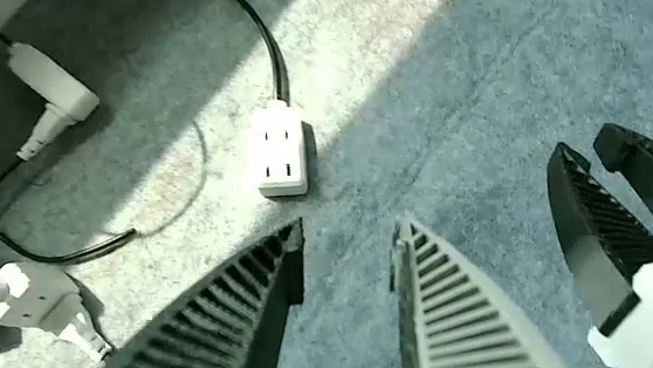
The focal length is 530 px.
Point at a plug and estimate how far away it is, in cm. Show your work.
Pixel: (279, 149)
Opposite edges: (274, 100), (281, 196)
Size in the image = √((281 - 274)² + (196 - 100)²) = 96 px
True size ≈ 6.0 cm
Distance from the camera = focal length × true size / size in the image = 530 × 6.0 / 96 = 33.1 cm
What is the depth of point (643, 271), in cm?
14.4
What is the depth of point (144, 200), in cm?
32.8
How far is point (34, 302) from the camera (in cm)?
28.3
